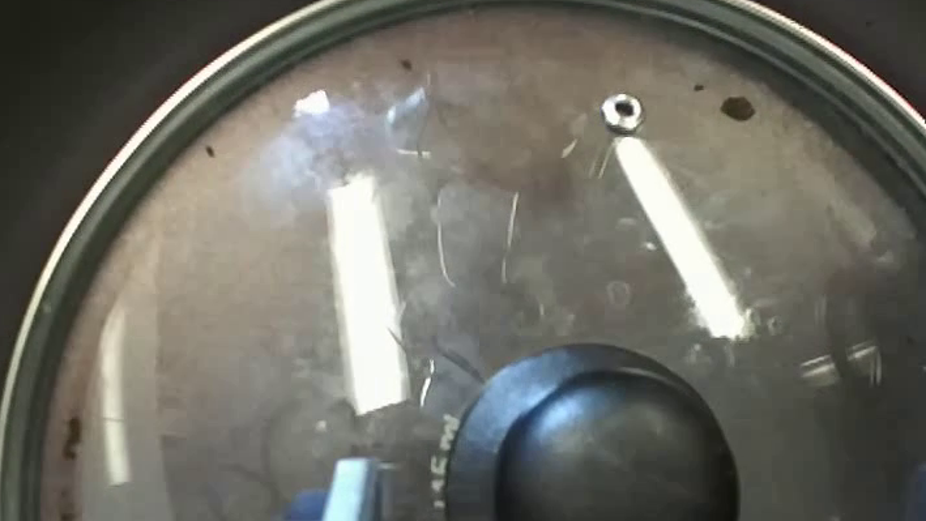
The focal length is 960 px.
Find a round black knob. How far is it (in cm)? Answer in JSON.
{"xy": [589, 468], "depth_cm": 17.8}
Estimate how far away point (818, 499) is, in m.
0.234
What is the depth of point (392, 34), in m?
0.231
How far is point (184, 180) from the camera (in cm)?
22.5
